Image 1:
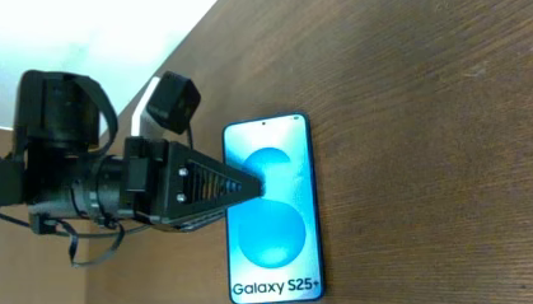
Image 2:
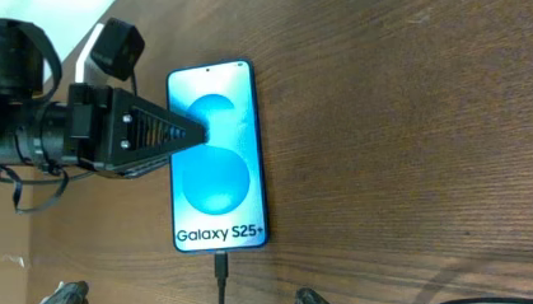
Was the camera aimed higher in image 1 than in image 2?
yes
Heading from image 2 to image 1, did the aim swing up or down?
up
